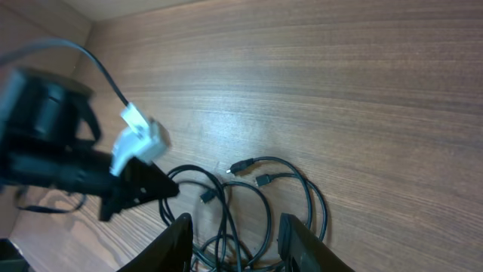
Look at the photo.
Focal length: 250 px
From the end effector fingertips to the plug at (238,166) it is 12.7 in.
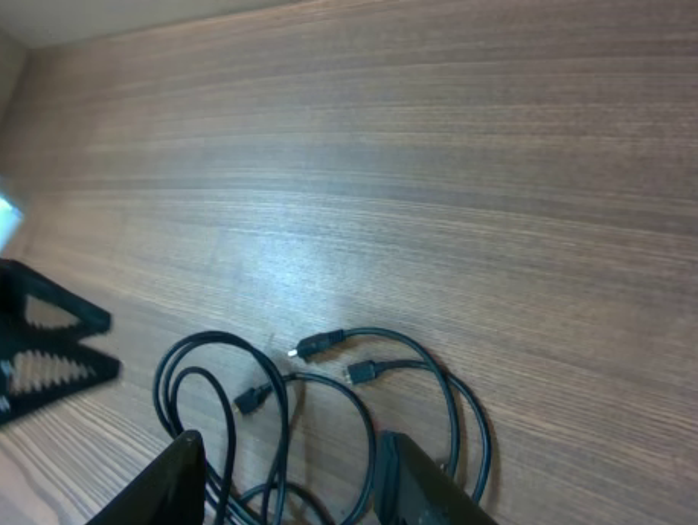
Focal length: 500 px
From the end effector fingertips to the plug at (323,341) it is 12.6 in.
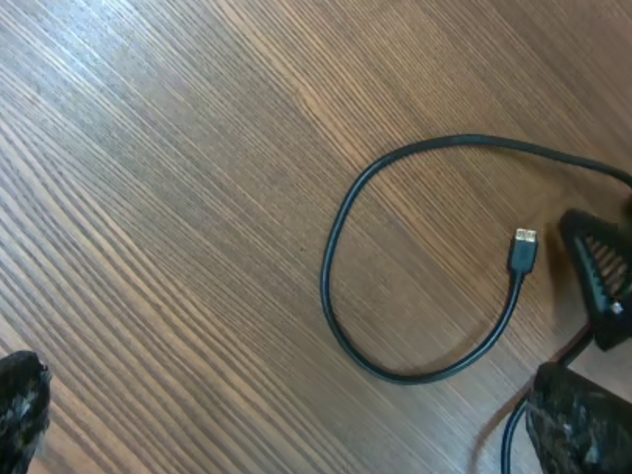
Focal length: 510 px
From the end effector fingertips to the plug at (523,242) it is 10.6 in.
